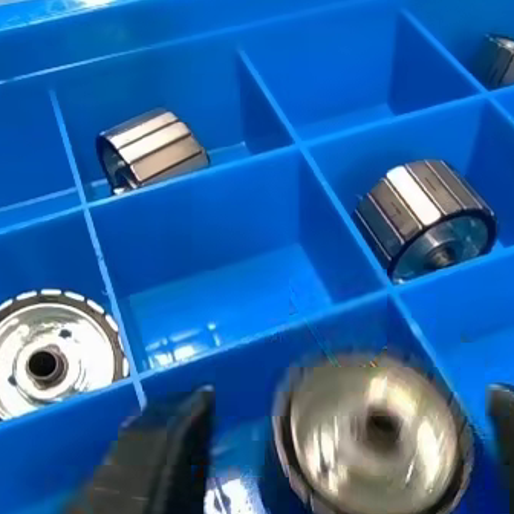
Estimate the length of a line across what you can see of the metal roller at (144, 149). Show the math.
Physical size ≈ 2.6 cm
Edge pixels: (102, 163), (192, 134)
Size in pixels = √((192 - 102)² + (163 - 134)²) = 95 px
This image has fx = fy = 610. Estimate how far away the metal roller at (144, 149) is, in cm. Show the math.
Depth = focal length · physical size / size in pixels = 610 · 2.6 / 95 = 16.7 cm
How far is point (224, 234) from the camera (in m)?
0.160
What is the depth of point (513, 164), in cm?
16.0
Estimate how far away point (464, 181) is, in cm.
14.8
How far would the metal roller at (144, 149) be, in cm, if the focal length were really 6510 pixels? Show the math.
Depth = focal length · physical size / size in pixels = 6510 · 2.6 / 95 = 178.2 cm
